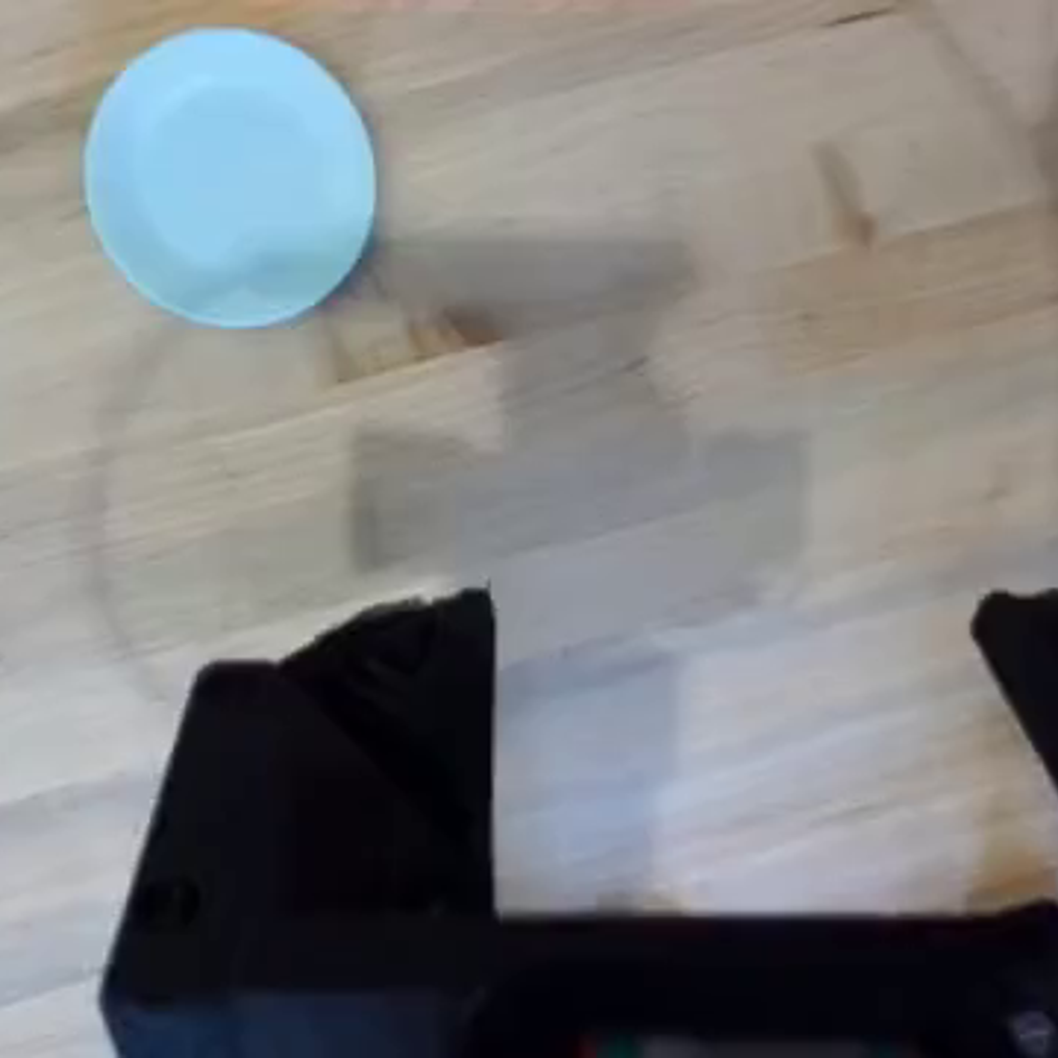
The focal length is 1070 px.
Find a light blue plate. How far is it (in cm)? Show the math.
Position in the image: (230, 174)
Opposite edges: (86, 177), (374, 177)
Size in pixels = 374 − 86 = 288 px
Actual size ≈ 11.4 cm
Depth = focal length × actual size ÷ size in pixels = 1070 × 11.4 ÷ 288 = 42.4 cm
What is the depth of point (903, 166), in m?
0.452
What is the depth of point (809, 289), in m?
0.457
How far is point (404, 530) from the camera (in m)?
0.462
